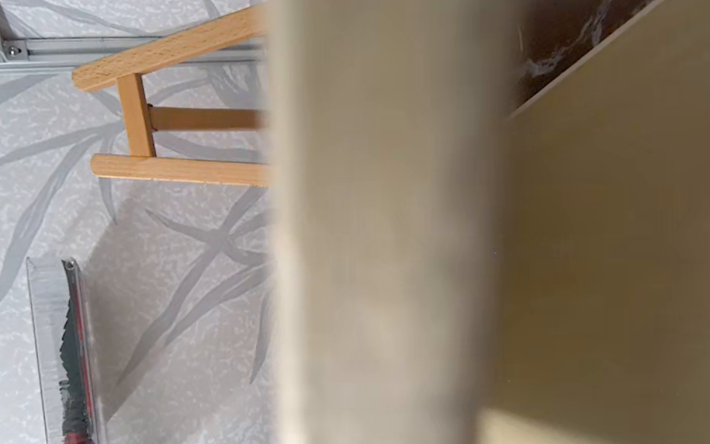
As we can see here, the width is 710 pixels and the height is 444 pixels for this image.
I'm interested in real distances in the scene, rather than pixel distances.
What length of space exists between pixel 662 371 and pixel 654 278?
0.133ft

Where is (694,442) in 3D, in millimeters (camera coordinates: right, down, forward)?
(150, 91, 217)

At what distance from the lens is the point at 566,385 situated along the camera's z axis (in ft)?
0.956

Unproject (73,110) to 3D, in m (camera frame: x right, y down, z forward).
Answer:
(-0.430, -0.151, 0.842)

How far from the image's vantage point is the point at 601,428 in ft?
0.875

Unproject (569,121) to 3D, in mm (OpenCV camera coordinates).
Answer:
(112, -47, 281)

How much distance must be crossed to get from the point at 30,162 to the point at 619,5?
0.817 metres

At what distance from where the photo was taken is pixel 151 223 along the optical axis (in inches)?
32.98

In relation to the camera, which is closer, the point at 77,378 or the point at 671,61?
the point at 671,61

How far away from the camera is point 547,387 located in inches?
12.12

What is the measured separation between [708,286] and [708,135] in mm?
57

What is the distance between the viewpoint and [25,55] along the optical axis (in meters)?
0.814

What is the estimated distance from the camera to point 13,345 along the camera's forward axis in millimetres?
736

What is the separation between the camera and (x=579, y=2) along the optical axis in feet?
0.890

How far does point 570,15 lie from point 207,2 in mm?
674

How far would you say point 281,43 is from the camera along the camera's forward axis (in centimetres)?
9.0

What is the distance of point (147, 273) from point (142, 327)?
7.8 cm

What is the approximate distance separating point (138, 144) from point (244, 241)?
40.7 centimetres

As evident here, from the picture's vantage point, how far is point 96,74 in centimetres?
48.1
